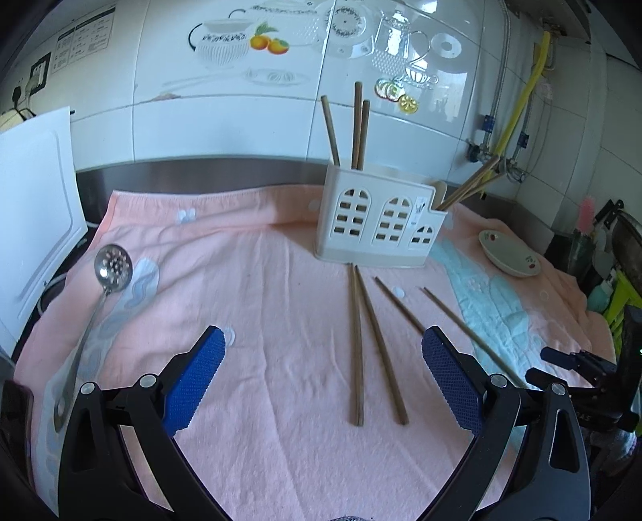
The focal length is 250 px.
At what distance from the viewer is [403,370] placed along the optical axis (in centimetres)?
23.4

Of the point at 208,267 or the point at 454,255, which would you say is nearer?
the point at 208,267

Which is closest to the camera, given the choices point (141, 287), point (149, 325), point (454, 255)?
point (149, 325)

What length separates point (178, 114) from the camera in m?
0.311

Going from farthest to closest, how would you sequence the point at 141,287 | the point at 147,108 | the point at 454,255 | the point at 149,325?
the point at 454,255 → the point at 147,108 → the point at 141,287 → the point at 149,325

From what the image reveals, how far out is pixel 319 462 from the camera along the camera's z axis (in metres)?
0.148

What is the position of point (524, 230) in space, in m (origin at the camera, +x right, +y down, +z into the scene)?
(0.598, -0.086, 0.552)

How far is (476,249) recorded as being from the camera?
49.5 cm

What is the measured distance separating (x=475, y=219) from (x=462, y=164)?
5.46 inches

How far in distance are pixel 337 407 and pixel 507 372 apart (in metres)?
0.236

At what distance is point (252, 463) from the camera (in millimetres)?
137

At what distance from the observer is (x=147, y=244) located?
31.5 cm

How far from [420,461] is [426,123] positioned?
0.541 metres

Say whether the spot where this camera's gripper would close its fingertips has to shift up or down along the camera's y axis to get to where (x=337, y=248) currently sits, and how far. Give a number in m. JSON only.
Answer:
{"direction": "up", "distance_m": 0.050}

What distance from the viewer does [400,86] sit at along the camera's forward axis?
1.186 feet

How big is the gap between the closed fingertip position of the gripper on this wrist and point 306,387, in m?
0.113

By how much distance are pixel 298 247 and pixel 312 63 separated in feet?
1.033

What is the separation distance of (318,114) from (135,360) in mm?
439

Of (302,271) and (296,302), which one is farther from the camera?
(302,271)

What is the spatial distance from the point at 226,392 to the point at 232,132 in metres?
0.383

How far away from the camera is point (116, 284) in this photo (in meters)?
0.237

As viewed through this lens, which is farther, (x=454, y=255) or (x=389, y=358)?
(x=454, y=255)

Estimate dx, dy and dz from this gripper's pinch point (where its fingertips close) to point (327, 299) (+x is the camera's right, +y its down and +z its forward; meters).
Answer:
(0.005, 0.016, 0.174)

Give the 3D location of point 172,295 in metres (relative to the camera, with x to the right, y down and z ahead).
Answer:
(-0.181, 0.043, 0.254)

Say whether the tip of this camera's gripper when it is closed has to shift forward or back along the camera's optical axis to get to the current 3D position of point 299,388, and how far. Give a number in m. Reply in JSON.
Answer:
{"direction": "forward", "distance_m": 0.072}

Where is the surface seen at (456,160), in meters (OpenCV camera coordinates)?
(0.309, -0.230, 0.481)

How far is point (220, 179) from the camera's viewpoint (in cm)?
38.0
